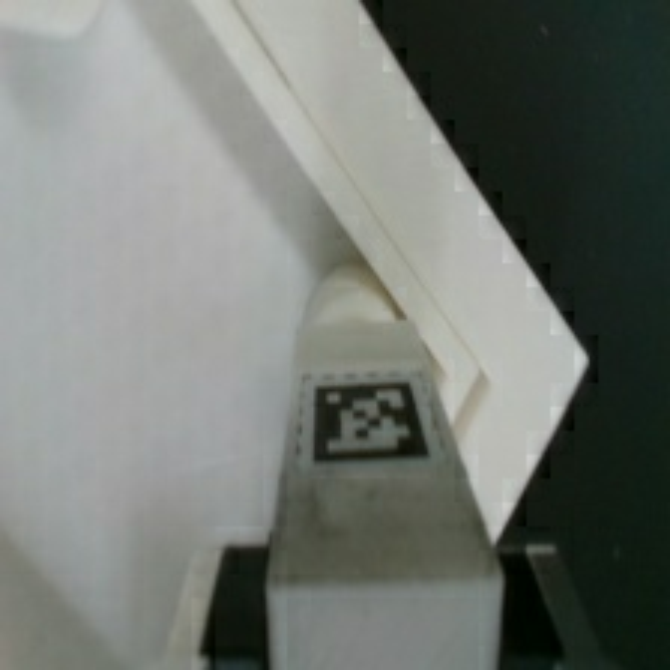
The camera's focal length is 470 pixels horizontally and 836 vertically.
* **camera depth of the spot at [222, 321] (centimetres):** 15.8
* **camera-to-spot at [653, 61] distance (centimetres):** 15.1
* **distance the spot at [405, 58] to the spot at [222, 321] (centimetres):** 7.6
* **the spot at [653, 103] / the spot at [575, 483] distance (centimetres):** 7.6
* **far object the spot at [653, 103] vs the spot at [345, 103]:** spot at [653, 103]
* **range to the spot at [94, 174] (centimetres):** 15.1
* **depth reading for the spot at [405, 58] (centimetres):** 15.0
